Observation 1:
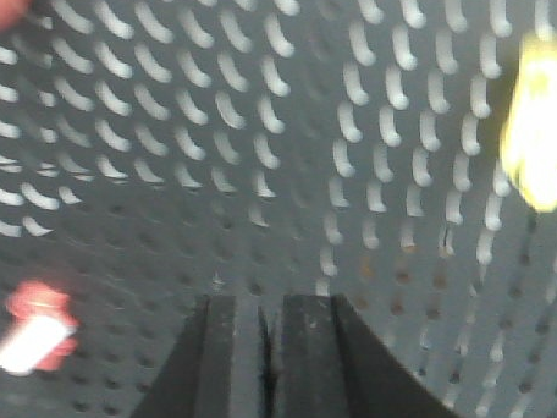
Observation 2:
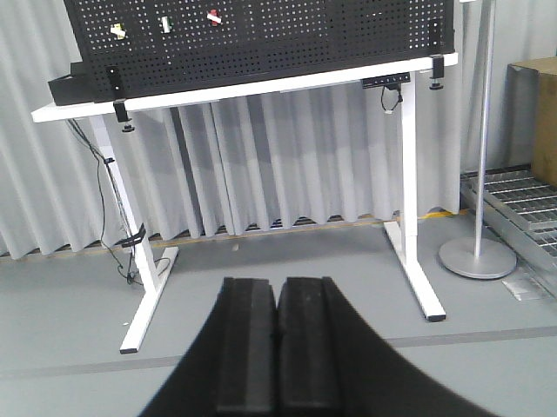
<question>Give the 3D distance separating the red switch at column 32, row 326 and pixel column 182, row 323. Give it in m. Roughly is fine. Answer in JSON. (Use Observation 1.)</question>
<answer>{"result_m": 0.07}</answer>
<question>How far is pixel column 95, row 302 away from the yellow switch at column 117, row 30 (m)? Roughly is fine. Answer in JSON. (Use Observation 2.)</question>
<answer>{"result_m": 1.15}</answer>
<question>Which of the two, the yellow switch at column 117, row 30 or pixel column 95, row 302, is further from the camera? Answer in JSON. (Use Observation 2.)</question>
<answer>{"result": "pixel column 95, row 302"}</answer>
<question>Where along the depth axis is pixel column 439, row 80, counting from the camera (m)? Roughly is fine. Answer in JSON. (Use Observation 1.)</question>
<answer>{"result_m": 0.22}</answer>
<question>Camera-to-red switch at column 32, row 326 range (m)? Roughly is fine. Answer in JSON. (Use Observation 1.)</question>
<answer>{"result_m": 0.28}</answer>
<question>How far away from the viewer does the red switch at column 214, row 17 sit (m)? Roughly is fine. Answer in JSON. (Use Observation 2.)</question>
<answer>{"result_m": 1.11}</answer>
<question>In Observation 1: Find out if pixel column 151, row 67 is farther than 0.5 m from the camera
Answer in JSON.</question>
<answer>{"result": false}</answer>
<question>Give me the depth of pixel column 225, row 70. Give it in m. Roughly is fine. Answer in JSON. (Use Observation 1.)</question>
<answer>{"result_m": 0.23}</answer>
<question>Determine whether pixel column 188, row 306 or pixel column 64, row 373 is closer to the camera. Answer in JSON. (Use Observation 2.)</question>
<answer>{"result": "pixel column 64, row 373"}</answer>
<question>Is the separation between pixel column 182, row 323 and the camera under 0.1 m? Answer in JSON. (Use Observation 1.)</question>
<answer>{"result": false}</answer>
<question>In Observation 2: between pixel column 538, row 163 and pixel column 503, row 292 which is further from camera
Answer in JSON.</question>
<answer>{"result": "pixel column 538, row 163"}</answer>
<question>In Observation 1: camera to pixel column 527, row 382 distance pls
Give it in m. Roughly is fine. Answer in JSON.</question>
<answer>{"result_m": 0.28}</answer>
